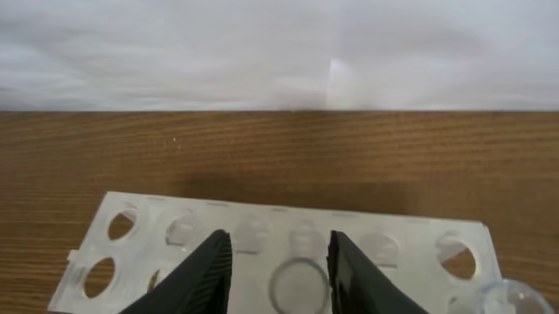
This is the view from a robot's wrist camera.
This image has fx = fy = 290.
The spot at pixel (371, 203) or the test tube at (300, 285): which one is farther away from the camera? The spot at pixel (371, 203).
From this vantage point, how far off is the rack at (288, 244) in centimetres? About 12.1cm.
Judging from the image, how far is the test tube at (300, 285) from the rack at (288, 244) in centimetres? About 1.7cm.
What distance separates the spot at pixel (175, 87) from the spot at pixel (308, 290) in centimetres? About 22.9cm.
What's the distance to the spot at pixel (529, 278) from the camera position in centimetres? About 18.9cm.
